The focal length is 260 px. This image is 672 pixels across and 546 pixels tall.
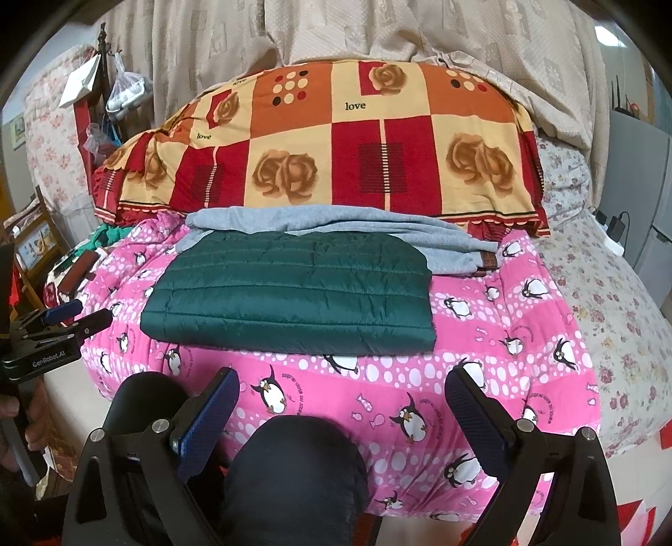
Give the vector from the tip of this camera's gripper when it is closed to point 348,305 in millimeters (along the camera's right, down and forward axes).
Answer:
(12, -26, 185)

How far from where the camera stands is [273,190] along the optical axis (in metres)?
0.67

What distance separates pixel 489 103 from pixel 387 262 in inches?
23.25

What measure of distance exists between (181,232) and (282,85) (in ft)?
1.87

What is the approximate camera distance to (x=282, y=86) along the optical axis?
1.915 feet

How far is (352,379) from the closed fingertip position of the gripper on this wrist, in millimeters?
209

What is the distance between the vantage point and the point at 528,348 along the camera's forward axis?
316mm

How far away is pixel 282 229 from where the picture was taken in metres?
0.62

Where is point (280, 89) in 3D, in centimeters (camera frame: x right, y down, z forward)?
(-17.5, -63.4, 58.8)

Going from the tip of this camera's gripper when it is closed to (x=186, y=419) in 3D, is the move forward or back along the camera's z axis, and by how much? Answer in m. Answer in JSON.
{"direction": "back", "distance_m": 0.058}

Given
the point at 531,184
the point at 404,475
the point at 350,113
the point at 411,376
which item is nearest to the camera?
the point at 404,475

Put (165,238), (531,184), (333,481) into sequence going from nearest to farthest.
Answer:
(333,481) → (531,184) → (165,238)

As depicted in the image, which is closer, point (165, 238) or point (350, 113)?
point (350, 113)

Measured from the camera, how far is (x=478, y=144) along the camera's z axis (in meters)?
0.49

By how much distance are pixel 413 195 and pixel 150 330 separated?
2.081 ft

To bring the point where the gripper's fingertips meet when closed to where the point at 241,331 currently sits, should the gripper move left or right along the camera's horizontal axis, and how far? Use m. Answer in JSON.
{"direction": "left", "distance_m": 0.127}

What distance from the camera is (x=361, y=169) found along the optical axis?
60.3cm

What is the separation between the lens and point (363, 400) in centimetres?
30.6

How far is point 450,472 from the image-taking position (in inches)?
9.53

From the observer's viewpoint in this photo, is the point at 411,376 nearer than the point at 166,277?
Yes

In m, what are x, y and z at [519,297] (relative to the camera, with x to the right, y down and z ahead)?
(0.324, 0.002, 0.380)

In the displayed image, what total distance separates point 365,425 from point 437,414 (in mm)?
91

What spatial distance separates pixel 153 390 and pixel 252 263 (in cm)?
25.0

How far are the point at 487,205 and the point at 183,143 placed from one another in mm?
963

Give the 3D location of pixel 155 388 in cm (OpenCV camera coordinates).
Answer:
(-26.9, 13.4, 29.4)

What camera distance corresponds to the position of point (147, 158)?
0.59m

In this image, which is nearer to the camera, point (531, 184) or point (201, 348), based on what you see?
point (201, 348)
